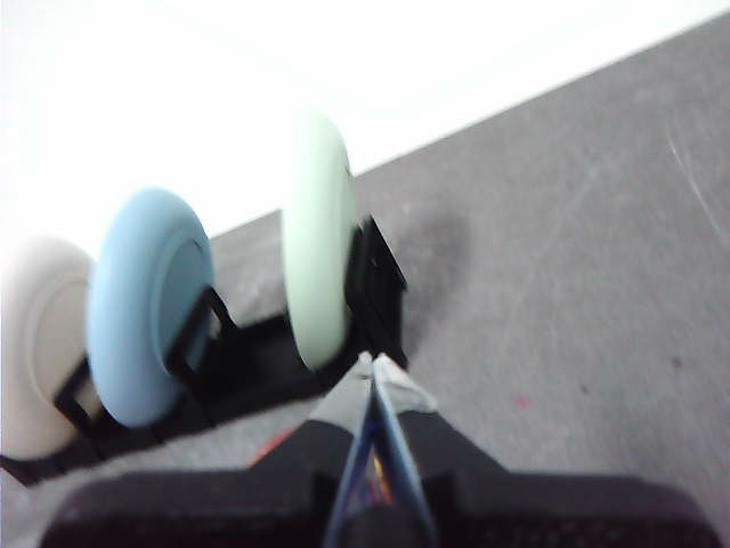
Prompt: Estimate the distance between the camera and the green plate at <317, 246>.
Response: 321 millimeters

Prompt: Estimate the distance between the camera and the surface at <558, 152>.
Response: 572 millimeters

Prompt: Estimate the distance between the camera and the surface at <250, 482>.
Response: 56 millimeters

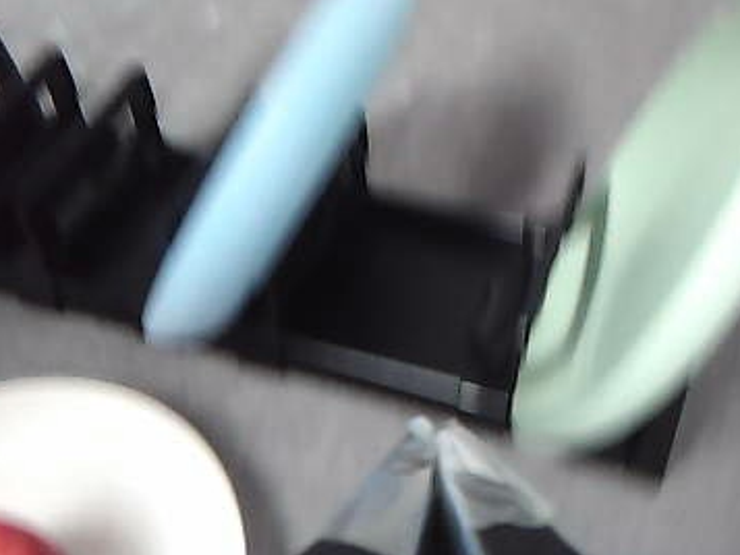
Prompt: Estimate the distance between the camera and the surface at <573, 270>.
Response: 443 millimeters

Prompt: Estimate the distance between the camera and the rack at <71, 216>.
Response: 488 millimeters

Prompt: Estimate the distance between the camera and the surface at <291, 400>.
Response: 443 millimeters

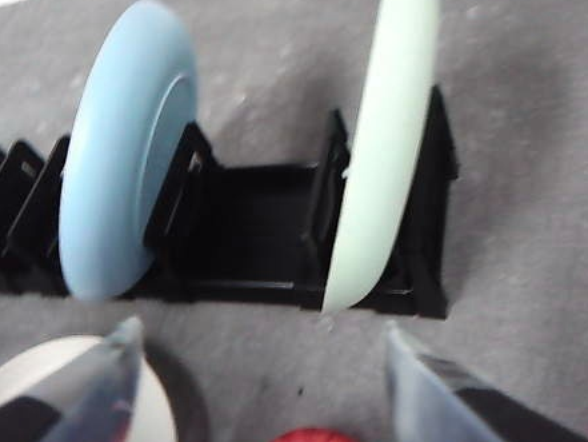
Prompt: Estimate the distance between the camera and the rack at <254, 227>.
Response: 456 millimeters

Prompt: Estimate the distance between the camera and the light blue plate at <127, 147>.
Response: 316 millimeters

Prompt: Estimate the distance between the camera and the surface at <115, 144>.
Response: 308 millimeters

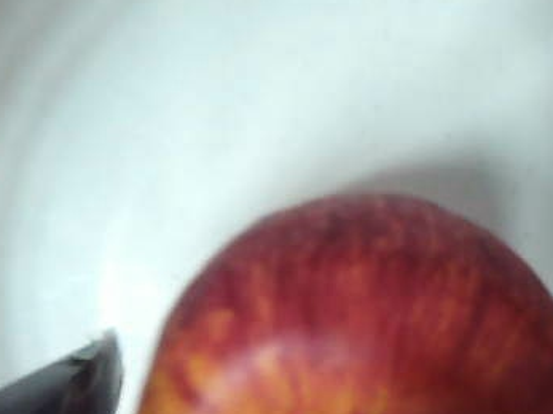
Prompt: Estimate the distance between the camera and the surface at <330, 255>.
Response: 91 millimeters

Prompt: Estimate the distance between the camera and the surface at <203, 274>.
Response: 103 millimeters

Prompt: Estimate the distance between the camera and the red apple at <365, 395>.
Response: 86 millimeters

